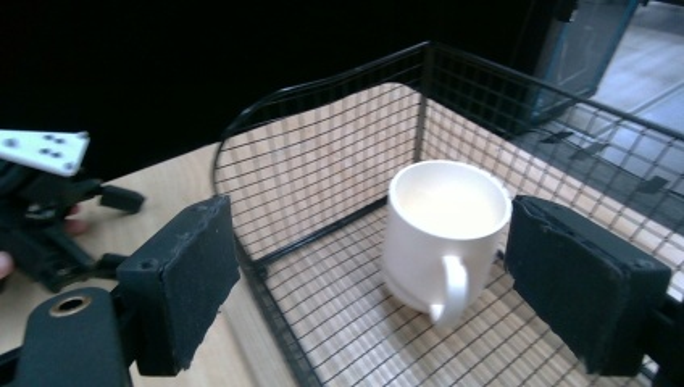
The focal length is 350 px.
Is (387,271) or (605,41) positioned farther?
(605,41)

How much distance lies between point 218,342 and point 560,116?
5.753ft

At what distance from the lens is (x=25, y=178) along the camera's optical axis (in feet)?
0.842

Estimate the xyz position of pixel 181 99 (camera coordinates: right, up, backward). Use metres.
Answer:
(-0.328, 0.193, -0.716)

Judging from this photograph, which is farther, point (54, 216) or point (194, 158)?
point (194, 158)

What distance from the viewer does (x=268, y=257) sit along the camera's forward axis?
323 mm

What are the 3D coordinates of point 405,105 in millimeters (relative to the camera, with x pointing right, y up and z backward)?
(98, 133, -534)

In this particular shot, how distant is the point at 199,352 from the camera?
0.884 ft

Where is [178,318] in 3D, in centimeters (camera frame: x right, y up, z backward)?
(-3.1, -2.4, -6.6)

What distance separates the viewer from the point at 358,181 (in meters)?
0.408

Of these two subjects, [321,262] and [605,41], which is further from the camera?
[605,41]

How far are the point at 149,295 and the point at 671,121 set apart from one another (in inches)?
83.84

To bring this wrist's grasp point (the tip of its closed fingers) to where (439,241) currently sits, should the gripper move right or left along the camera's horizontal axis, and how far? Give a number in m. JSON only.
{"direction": "right", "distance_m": 0.051}

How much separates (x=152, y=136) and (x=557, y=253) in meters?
0.797

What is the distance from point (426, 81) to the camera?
12.30 inches

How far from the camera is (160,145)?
74.6cm

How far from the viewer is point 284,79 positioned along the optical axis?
31.49 inches

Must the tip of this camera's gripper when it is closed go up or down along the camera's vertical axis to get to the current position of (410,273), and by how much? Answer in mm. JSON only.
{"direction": "down", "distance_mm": 49}

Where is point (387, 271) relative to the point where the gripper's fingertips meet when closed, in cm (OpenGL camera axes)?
(2.7, -5.3, -15.4)

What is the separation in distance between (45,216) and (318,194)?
24.1 centimetres

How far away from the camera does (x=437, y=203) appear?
0.918 ft

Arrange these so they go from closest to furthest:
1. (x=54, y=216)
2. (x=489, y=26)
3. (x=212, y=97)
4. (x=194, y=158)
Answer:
(x=54, y=216)
(x=194, y=158)
(x=212, y=97)
(x=489, y=26)

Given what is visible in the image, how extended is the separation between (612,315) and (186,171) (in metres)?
0.444

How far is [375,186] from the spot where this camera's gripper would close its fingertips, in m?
0.291

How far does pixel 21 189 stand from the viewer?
0.852 ft

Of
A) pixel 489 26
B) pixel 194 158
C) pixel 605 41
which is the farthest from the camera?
pixel 605 41

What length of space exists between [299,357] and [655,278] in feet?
0.799
